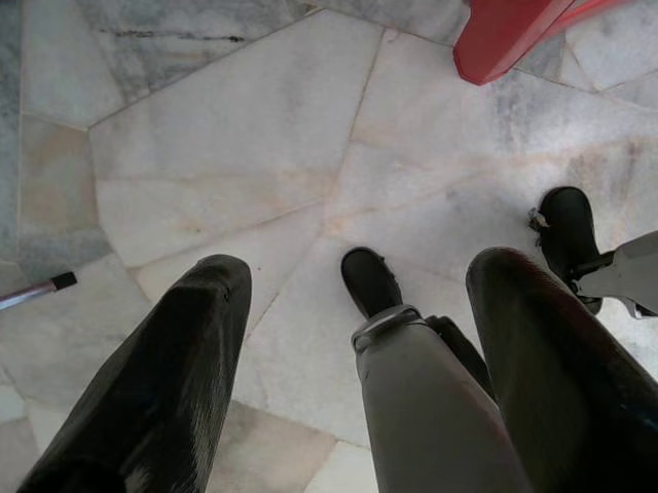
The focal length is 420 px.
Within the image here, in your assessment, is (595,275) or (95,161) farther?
(95,161)

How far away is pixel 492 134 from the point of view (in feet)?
2.02

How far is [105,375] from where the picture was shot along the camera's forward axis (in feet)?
0.20

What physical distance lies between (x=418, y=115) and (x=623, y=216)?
1.118 feet

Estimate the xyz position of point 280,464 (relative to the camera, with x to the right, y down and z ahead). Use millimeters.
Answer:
(-95, 376, 720)

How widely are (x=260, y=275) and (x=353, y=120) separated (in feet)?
0.93

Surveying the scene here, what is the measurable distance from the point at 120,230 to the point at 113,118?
17.9 cm

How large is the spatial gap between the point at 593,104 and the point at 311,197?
0.43 metres

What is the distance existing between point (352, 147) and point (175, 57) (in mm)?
306

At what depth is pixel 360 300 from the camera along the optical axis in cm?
63.6

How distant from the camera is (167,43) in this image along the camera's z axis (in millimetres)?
635

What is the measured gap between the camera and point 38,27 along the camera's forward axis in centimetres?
65.0

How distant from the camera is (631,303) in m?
0.46

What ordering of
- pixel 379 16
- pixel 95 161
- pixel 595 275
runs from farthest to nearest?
1. pixel 95 161
2. pixel 379 16
3. pixel 595 275

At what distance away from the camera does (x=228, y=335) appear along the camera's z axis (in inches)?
3.20

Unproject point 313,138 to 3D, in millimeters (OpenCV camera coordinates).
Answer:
(-33, -167, 636)

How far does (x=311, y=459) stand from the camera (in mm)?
714

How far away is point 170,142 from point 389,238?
377 mm

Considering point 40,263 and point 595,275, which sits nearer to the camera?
point 595,275

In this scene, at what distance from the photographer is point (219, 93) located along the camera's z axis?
0.64 m

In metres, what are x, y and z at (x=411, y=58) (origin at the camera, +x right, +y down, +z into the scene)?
(0.112, -0.277, 0.608)

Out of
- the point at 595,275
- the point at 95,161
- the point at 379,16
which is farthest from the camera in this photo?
the point at 95,161

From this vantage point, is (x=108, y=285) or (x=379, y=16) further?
(x=108, y=285)
